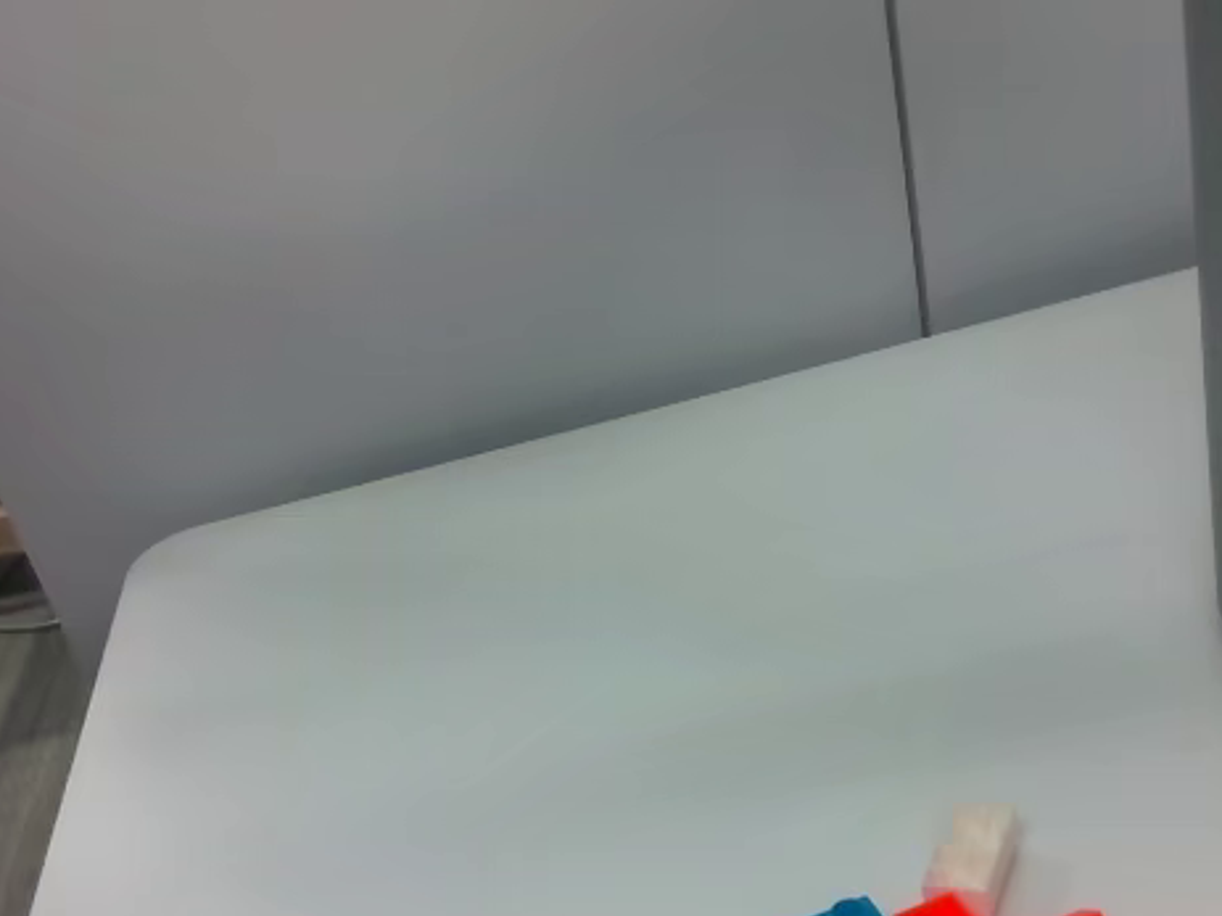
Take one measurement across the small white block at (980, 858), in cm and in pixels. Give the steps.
Actual size ≈ 1.7 cm
Opposite edges: (941, 845), (1008, 868)
Size in pixels = √((1008 − 941)² + (868 − 845)²) = 71 px
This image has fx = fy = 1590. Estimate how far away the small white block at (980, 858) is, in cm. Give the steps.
Depth = focal length × actual size ÷ size in pixels = 1590 × 1.7 ÷ 71 = 38.1 cm
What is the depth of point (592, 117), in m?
0.623
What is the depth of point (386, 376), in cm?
66.8
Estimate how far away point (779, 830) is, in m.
0.427
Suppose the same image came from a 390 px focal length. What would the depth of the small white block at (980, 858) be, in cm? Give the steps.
Depth = focal length × actual size ÷ size in pixels = 390 × 1.7 ÷ 71 = 9.3 cm
